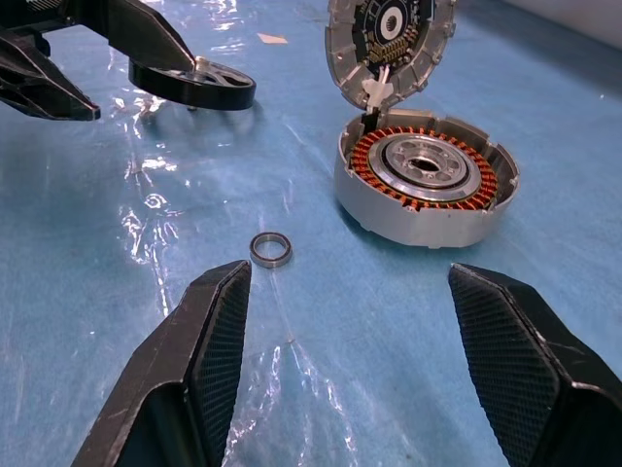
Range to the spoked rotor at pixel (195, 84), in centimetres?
23.2 centimeters.

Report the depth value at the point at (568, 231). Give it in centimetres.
It's roughly 24.1 centimeters from the lens.

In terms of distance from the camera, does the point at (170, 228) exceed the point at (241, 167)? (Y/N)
N.

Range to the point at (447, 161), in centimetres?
The depth is 20.8 centimeters.

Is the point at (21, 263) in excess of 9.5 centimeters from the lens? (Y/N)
Y.

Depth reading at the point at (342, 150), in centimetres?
21.1 centimeters.

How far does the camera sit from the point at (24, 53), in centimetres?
It's 16.5 centimeters away.

